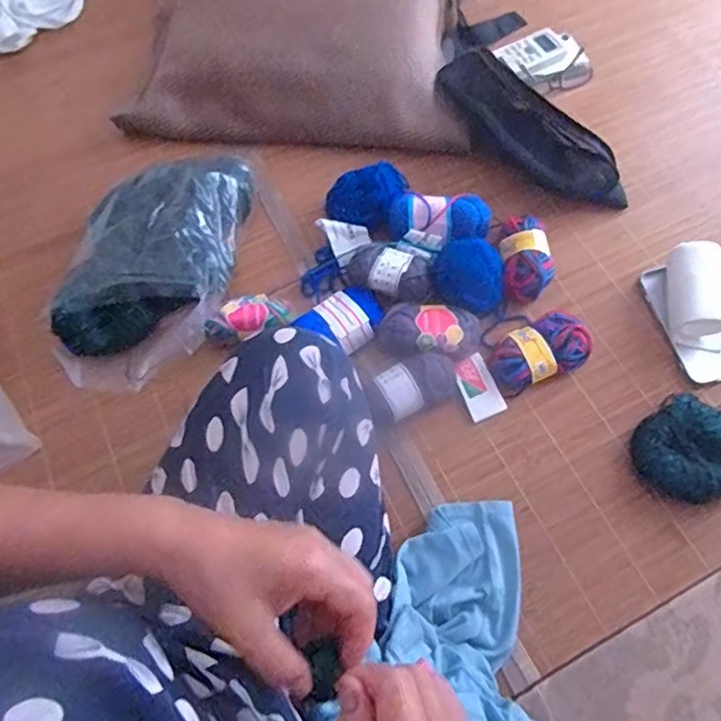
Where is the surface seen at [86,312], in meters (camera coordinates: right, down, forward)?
(-0.285, -0.053, 0.646)

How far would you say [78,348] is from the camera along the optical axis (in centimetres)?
68.6

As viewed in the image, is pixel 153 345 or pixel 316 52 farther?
pixel 316 52

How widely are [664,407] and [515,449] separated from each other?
16.6 centimetres

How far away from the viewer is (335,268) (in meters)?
0.720

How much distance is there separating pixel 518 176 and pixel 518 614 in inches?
20.61

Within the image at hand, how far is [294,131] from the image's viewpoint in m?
0.800

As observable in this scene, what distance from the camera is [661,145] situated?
0.783 meters

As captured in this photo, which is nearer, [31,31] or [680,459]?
[680,459]

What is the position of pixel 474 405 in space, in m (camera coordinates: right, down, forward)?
(0.125, 0.047, 0.649)

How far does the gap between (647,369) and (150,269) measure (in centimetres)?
55.3

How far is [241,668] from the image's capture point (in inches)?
17.36

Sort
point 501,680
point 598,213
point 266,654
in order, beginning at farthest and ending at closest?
point 598,213 > point 501,680 > point 266,654

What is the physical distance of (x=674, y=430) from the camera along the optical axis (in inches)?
23.65

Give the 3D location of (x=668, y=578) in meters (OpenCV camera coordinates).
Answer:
(0.300, 0.210, 0.578)

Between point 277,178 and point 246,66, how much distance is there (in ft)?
0.529

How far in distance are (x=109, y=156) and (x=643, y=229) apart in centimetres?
72.6

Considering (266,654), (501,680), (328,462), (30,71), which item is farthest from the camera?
(30,71)

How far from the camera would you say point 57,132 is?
873 millimetres

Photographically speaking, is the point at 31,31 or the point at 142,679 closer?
the point at 142,679

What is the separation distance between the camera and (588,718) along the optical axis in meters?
0.547

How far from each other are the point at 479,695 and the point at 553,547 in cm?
15.1

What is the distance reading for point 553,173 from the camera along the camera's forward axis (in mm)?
752
